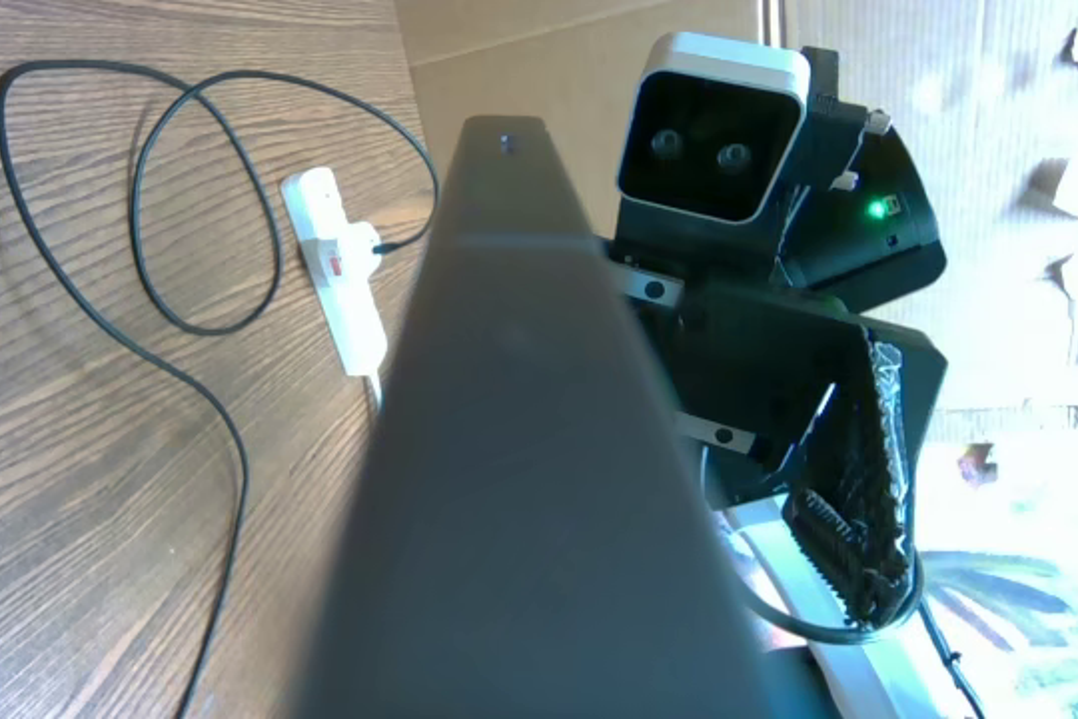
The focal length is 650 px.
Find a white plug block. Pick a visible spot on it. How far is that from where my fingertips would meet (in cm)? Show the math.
Where the fingertips would meet: at (444, 590), depth ≈ 9.5 cm
White plug block: at (336, 240), depth ≈ 59.8 cm
Forward = object depth − fingertip depth = 59.8 − 9.5 = 50.3 cm
Right of the fingertips ≈ -10.5 cm
Down from the fingertips ≈ -14.5 cm
Straight-line distance = √(forward² + right² + down²) = √(50.3² + (-10.5)² + (-14.5)²) = 53.4 cm
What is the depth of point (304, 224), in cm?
59.9
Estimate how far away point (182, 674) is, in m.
0.44
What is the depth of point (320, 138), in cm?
65.6
